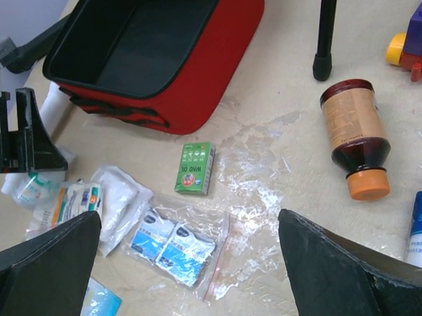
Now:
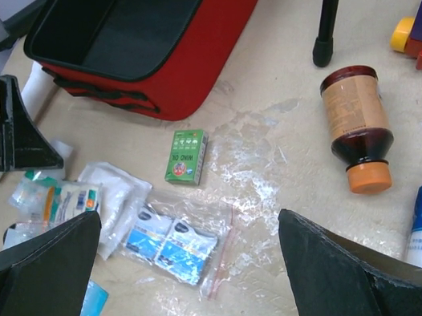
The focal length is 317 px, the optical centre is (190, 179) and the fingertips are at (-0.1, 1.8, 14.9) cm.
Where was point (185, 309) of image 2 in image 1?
[195, 314]
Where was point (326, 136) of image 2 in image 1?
[326, 146]
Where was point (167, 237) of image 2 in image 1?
[168, 240]
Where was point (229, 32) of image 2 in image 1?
[233, 50]
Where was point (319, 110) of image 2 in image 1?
[320, 122]
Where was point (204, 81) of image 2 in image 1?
[211, 96]
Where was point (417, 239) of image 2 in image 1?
[415, 242]
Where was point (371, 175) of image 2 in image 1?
[370, 181]
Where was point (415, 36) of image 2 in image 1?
[407, 50]
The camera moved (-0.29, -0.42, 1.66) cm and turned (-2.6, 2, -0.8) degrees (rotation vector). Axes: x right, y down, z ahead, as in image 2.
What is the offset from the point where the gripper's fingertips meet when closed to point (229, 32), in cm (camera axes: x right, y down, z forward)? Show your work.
Same point in image 1: (233, 50)
Lens distortion: small
Corrected for the turn = (233, 50) rotated by (2.6, -2, 0.8) degrees = (224, 34)
Disparity in x = 224 - 229 = -5 px, too small to triangulate
Estimated depth: about 34.5 cm
Right of the camera: about 4.3 cm
Down from the camera: about -16.2 cm
From the fingertips = (right, down, depth) - fingertips = (4.3, -16.2, 34.5) - (-0.1, 1.8, 14.9) = (4.4, -18.0, 19.6) cm
Between the fingers? no
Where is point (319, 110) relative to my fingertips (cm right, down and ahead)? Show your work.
Same point in image 1: (320, 122)
Lens distortion: small
Corrected for the turn = (320, 122) rotated by (2.6, -2, 0.8) degrees = (309, 110)
Disparity in x = 309 - 319 = -10 px
Pixels from centre = 309 - 190 = 119 px
Depth = (focal length * move right - pixels from centre * move ahead) / disparity = (317 * (-0.29) - 119 * 1.66) / (-10) = (-91.93 - 197.54) / (-10) = -289.47 / (-10) = 28.9 cm
Right of the camera = (x - centre x) * depth / focal length = (319 - 190) * 28.9 / 317 = 11.8 cm
Down from the camera = (y - centre y) * depth / focal length = (110 - 179) * 28.9 / 317 = -6.3 cm
From the fingertips = (right, down, depth) - fingertips = (11.8, -6.3, 28.9) - (-0.1, 1.8, 14.9) = (11.9, -8.1, 14.0) cm
Between the fingers? no
